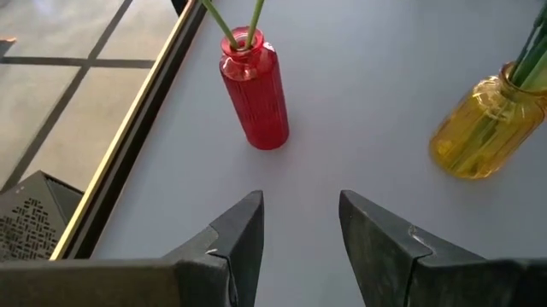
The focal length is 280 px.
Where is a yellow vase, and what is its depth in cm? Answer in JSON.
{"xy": [497, 116], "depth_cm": 21.6}
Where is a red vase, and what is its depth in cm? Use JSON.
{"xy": [249, 66], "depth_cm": 22.7}
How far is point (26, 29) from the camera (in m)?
2.06
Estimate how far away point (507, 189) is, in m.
0.27
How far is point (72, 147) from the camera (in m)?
1.47
